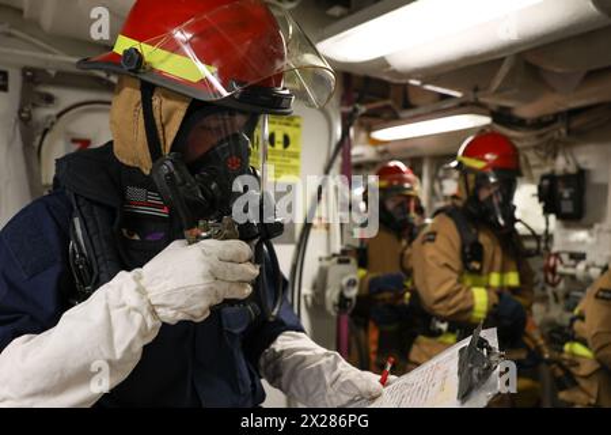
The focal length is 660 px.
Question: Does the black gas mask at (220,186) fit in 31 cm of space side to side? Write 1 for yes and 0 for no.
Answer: 1

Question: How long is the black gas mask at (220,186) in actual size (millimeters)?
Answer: It's about 381 mm long.

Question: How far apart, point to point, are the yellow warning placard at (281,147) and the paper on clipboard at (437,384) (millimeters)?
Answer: Close to 1108 mm.

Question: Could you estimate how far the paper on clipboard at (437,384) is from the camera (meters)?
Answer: It's about 0.997 m away.

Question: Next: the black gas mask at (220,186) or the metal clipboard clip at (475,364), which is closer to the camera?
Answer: The metal clipboard clip is closest.

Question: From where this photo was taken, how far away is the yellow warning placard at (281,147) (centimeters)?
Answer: 197.0 cm, roughly.

